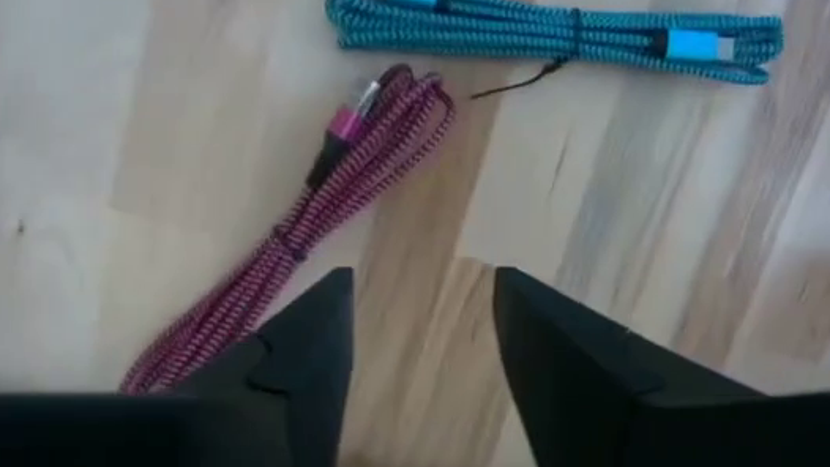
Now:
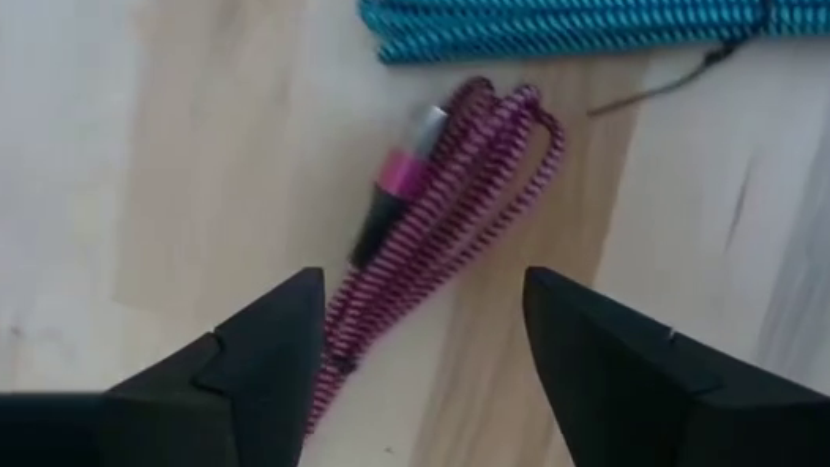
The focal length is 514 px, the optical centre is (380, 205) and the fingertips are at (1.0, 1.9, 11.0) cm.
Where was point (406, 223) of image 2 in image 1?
[348, 159]
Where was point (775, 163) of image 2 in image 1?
[580, 140]
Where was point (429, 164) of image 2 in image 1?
[366, 120]
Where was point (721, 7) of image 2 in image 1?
[553, 38]
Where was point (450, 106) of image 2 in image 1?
[383, 82]
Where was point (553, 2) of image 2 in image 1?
[454, 21]
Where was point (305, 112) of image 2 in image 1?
[276, 75]
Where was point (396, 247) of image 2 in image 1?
[340, 175]
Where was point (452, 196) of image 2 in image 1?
[380, 143]
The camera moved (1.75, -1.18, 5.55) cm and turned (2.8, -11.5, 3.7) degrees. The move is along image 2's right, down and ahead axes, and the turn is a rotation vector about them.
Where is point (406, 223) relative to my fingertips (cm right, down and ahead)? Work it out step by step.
Match in image 1: (348, 159)
Lens distortion: small
Without the rotation = (348, 159) rotated by (-2.8, 11.5, -3.7) degrees = (449, 183)
Disparity in x = 449 - 406 = 43 px
Pixels from centre = 449 - 380 = 69 px
Depth = (focal length * move right - pixels from centre * move ahead) / disparity = (514 * 1.75 - 69 * 5.55) / 43 = (899.5 - 382.95) / 43 = 516.55 / 43 = 12.0 cm
Right of the camera = (x - centre x) * depth / focal length = (406 - 380) * 12.0 / 514 = 0.6 cm
Down from the camera = (y - centre y) * depth / focal length = (223 - 205) * 12.0 / 514 = 0.4 cm
From the fingertips = (right, down, depth) - fingertips = (0.6, 0.4, 12.0) - (1.0, 1.9, 11.0) = (-0.4, -1.5, 1.0) cm
Between the fingers? maybe
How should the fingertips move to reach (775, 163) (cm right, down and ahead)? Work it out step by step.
Match in image 1: (580, 140)
Lens distortion: small
Without the rotation = (580, 140) rotated by (-2.8, 11.5, -3.7) degrees = (704, 142)
Disparity in x = 704 - 775 = -71 px
Pixels from centre = 704 - 380 = 324 px
Depth = (focal length * move right - pixels from centre * move ahead) / disparity = (514 * 1.75 - 324 * 5.55) / (-71) = (899.5 - 1798.2) / (-71) = -898.7 / (-71) = 12.7 cm
Right of the camera: about 9.9 cm
Down from the camera: about -1.1 cm
From the fingertips = (right, down, depth) - fingertips = (9.9, -1.1, 12.7) - (1.0, 1.9, 11.0) = (8.9, -3.0, 1.7) cm
Between the fingers? no
